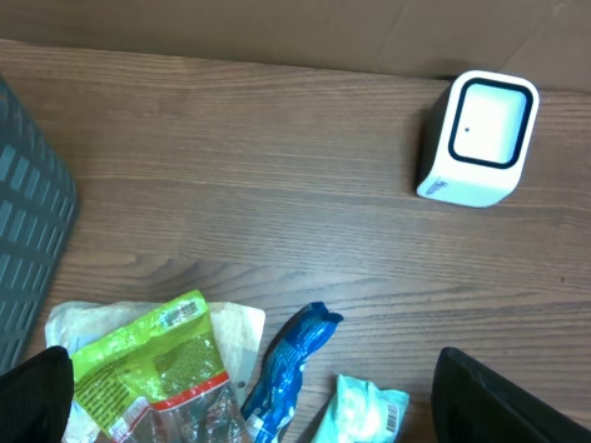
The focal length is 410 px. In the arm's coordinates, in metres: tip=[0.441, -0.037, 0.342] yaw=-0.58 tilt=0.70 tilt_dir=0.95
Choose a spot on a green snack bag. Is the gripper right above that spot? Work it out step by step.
Green snack bag: at (154, 392)
Spot straight below the gripper: (233, 338)
Gap right in the image ≈ -0.067 m
Gap up in the image ≈ -0.044 m
Image right, in the arm's axes = (cos(yaw), sin(yaw)) = (cos(-0.58), sin(-0.58)) = (0.836, -0.548)
Image up, in the arm's axes = (-sin(yaw), cos(yaw)) = (0.548, 0.836)
Move = gap right × image right + gap up × image up = -0.067 × (0.836, -0.548) + (-0.044) × (0.548, 0.836) = (-0.080, 0.000) m
New position = tip + move = (0.441, -0.037) + (-0.080, 0.000) = (0.361, -0.037) m
Distance to move = √((-0.080)² + 0.000²) = 0.080 m
Lined up (within 0.02 m)? 0.080 ≥ 0.02, so no
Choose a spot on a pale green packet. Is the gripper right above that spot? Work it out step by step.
Pale green packet: at (366, 411)
Spot straight below the gripper: (233, 338)
Gap right in the image ≈ 0.130 m
Gap up in the image ≈ -0.067 m
Image right, in the arm's axes = (cos(yaw), sin(yaw)) = (cos(-0.58), sin(-0.58)) = (0.836, -0.548)
Image up, in the arm's axes = (-sin(yaw), cos(yaw)) = (0.548, 0.836)
Move = gap right × image right + gap up × image up = 0.130 × (0.836, -0.548) + (-0.067) × (0.548, 0.836) = (0.072, -0.127) m
New position = tip + move = (0.441, -0.037) + (0.072, -0.127) = (0.513, -0.164) m
Distance to move = √(0.072² + (-0.127)²) = 0.146 m
Lined up (within 0.02 m)? 0.146 ≥ 0.02, so no
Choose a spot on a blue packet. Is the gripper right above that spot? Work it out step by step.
Blue packet: at (308, 330)
Spot straight below the gripper: (233, 338)
Gap right in the image ≈ 0.073 m
Gap up in the image ≈ 0.009 m
Image right, in the arm's axes = (cos(yaw), sin(yaw)) = (cos(-0.58), sin(-0.58)) = (0.836, -0.548)
Image up, in the arm's axes = (-sin(yaw), cos(yaw)) = (0.548, 0.836)
Move = gap right × image right + gap up × image up = 0.073 × (0.836, -0.548) + 0.009 × (0.548, 0.836) = (0.066, -0.032) m
New position = tip + move = (0.441, -0.037) + (0.066, -0.032) = (0.507, -0.069) m
Distance to move = √(0.066² + (-0.032)²) = 0.073 m
Lined up (within 0.02 m)? 0.073 ≥ 0.02, so no
